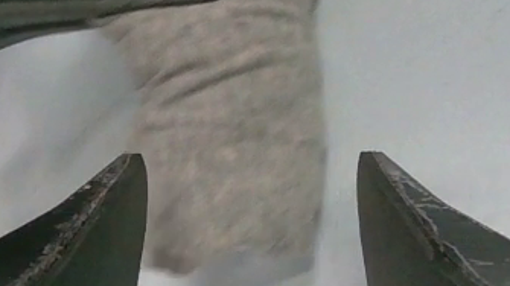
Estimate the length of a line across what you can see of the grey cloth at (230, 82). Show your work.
Real span ~ 5.5 cm
Edges: (138, 83), (322, 82)
Span in the image = sqrt((322 - 138)**2 + (83 - 82)**2) = 184 px
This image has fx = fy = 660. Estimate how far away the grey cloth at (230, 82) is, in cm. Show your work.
Depth = focal length * real span / span in the image = 660 * 5.5 / 184 = 19.7 cm
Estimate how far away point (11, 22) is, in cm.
19.4
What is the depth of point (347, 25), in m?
0.20
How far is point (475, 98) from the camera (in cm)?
16.7
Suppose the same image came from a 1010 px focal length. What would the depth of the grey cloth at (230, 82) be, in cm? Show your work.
Depth = focal length * real span / span in the image = 1010 * 5.5 / 184 = 30.2 cm
